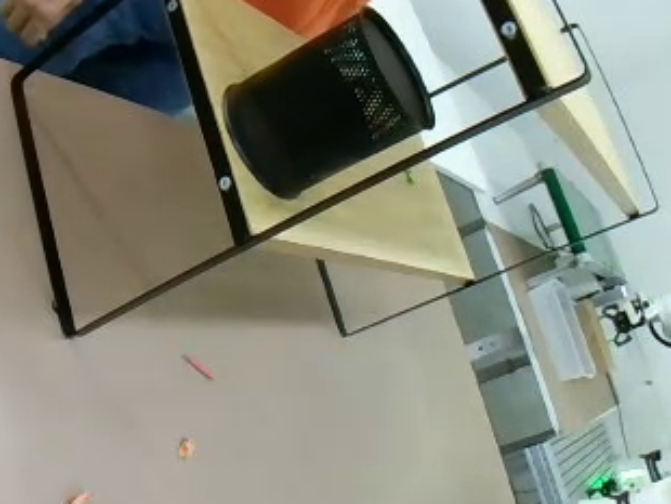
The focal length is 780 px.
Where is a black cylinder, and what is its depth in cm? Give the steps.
Pixel: (343, 98)
Edges: (238, 150), (411, 61)
Size in the image = √((411 - 238)² + (150 - 61)²) = 195 px
Physical size ≈ 10.8 cm
Distance from the camera = focal length · physical size / size in the image = 780 · 10.8 / 195 = 43.2 cm
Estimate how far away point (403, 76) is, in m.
0.398
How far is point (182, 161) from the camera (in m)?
0.817
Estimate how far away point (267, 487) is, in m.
0.716
